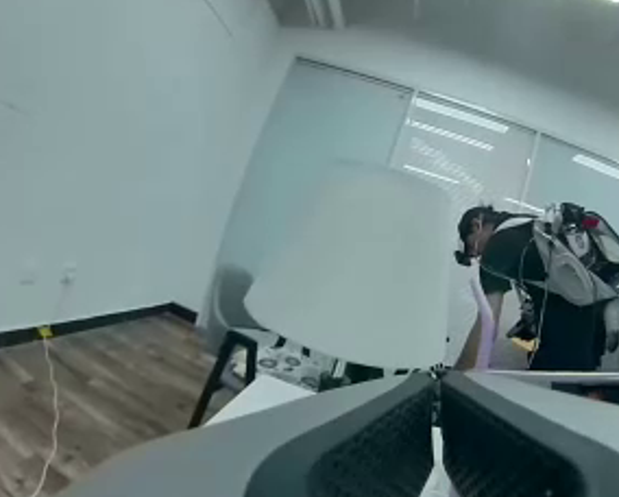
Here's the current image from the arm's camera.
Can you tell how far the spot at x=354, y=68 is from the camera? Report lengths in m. 2.56
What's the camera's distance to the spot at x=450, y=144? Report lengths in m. 2.35
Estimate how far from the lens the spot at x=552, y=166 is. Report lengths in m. 2.11
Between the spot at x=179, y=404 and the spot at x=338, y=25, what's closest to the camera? spot at x=179, y=404
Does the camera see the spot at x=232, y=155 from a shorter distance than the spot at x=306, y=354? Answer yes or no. no
